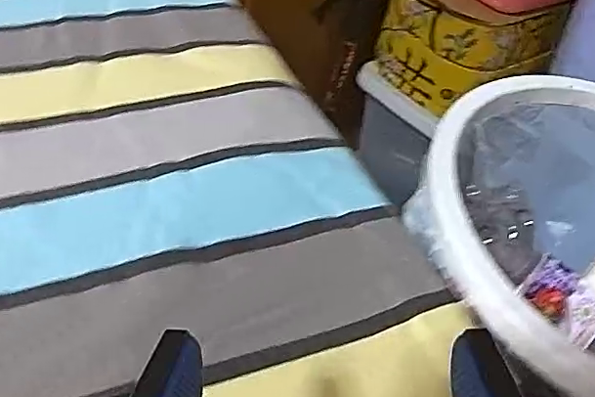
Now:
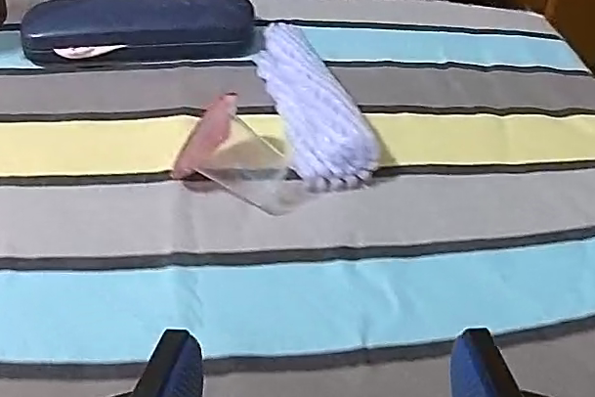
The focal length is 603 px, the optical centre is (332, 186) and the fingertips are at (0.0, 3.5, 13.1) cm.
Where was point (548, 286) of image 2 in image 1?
[90, 234]
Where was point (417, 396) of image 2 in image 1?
out of view
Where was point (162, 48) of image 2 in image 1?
out of view
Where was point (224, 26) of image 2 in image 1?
out of view
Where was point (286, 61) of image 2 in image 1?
out of view
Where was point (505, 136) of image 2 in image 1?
[96, 82]
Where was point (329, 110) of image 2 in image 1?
out of view
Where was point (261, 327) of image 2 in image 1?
out of view
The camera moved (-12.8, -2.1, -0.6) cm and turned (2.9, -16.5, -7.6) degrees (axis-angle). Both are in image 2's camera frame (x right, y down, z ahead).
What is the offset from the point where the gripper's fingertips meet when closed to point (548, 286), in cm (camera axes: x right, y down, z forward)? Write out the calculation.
Match in image 1: (90, 234)
Lens distortion: too large to triangulate
Depth ≈ 25.4 cm
Right of the camera ≈ 9.6 cm
Down from the camera ≈ 4.4 cm
From the fingertips = (right, down, depth) - fingertips = (9.6, 4.4, 25.4) - (0.0, 3.5, 13.1) = (9.6, 0.9, 12.3) cm
Would the fingertips close on that exact spot? no
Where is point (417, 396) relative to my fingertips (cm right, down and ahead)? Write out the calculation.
Match in image 1: out of view, so can't triangulate
Depth ≈ 20.8 cm
Right of the camera ≈ 3.1 cm
Down from the camera ≈ 7.6 cm
From the fingertips = (right, down, depth) - fingertips = (3.1, 7.6, 20.8) - (0.0, 3.5, 13.1) = (3.1, 4.1, 7.7) cm
Would the fingertips close on that exact spot? no
